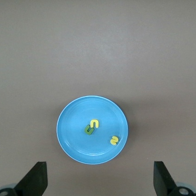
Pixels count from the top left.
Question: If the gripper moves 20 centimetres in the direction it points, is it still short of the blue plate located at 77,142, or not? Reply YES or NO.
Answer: YES

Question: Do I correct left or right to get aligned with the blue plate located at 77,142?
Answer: left

